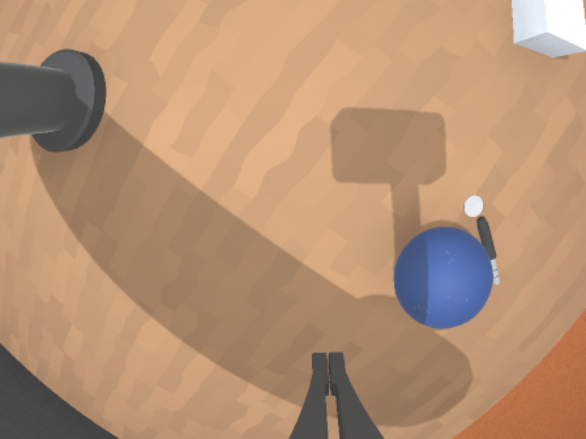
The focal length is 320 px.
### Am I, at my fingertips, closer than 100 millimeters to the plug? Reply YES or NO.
NO

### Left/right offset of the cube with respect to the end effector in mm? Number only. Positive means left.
-164

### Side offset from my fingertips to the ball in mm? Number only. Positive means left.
-73

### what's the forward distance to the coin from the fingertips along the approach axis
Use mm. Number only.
94

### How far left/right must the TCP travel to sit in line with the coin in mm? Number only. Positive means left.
-125

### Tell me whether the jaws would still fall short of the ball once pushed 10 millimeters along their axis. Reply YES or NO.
YES

